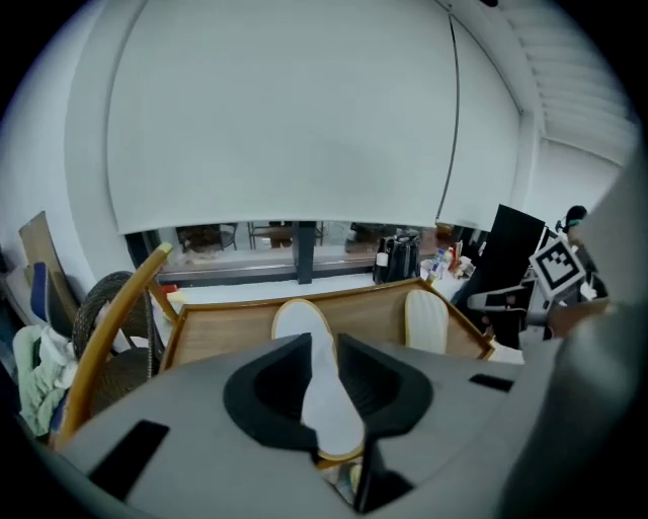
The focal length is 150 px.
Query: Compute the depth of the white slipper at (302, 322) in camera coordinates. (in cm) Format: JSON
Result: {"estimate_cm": 28.2}
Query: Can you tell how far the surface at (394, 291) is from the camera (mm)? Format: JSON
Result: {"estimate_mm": 399}
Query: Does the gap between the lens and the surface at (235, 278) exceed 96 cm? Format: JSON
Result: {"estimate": false}
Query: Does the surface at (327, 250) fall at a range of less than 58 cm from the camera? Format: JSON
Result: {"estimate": false}
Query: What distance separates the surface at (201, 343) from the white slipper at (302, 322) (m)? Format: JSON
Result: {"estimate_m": 0.197}
